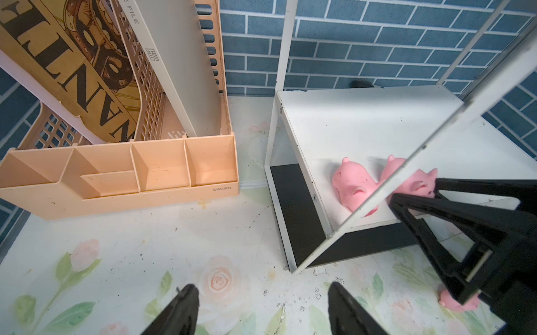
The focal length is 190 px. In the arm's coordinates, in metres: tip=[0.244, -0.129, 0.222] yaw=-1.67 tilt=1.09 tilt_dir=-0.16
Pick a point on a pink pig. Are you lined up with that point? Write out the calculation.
Pink pig: pixel (355, 185)
Spot straight below the gripper: (245, 309)
Offset right in the image ≈ 0.079 m
Offset up in the image ≈ 0.073 m
Image right, in the arm's axes = (cos(yaw), sin(yaw)) = (cos(-1.67), sin(-1.67)) = (-0.099, -0.995)
Image up, in the arm's axes = (-sin(yaw), cos(yaw)) = (0.995, -0.099)
Move = offset right * image right + offset up * image up = 0.079 * (-0.099, -0.995) + 0.073 * (0.995, -0.099) = (0.065, -0.086) m
New position = tip + move = (0.244, -0.129) + (0.065, -0.086) = (0.309, -0.215) m
Length of the move = sqrt(0.065^2 + (-0.086)^2) = 0.108 m
Lined up (within 0.02 m)? 0.108 >= 0.02, so no
